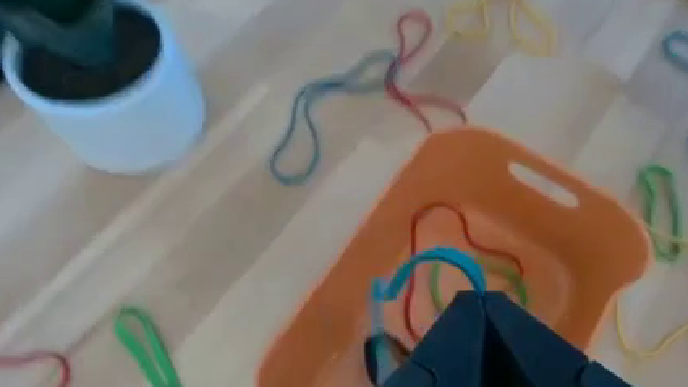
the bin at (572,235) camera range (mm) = 315
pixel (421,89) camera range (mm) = 414
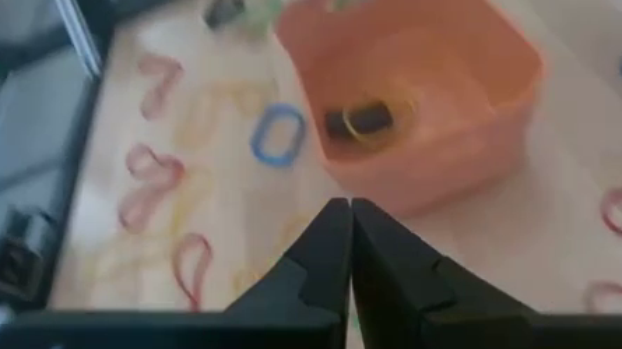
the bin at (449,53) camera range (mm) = 380
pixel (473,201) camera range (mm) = 301
